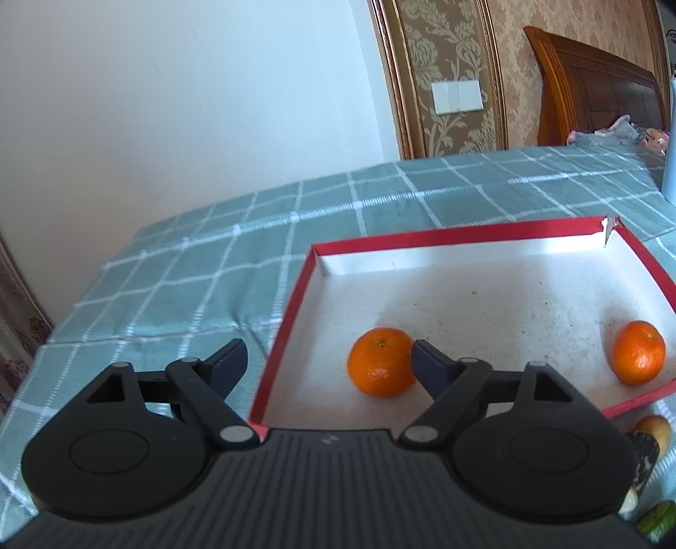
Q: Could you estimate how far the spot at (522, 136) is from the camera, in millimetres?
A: ~908 mm
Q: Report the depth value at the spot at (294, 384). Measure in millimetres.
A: ~204 mm
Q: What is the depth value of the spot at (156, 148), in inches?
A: ~26.3 in
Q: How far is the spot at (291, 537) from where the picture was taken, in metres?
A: ~0.034 m
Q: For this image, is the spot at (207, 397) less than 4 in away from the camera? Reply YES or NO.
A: YES
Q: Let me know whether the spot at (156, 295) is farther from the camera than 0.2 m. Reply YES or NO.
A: YES
